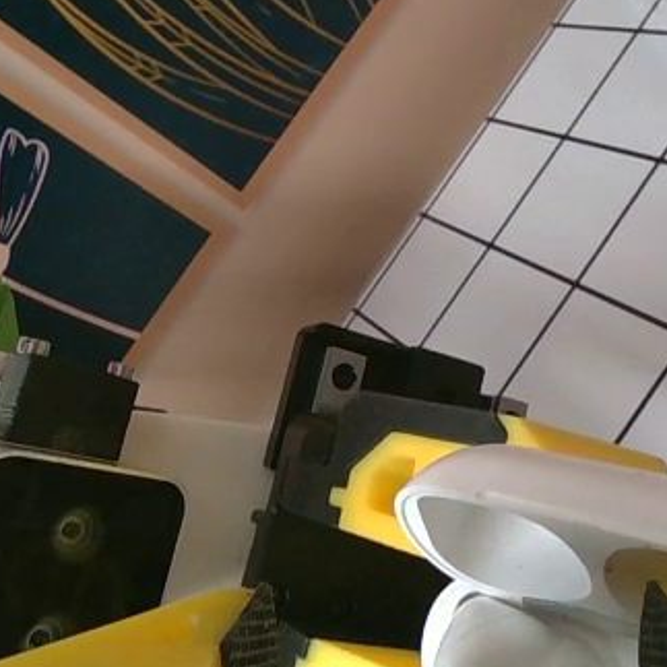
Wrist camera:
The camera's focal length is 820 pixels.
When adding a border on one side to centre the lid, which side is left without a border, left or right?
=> left
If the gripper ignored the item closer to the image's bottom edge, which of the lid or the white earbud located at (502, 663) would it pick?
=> the lid
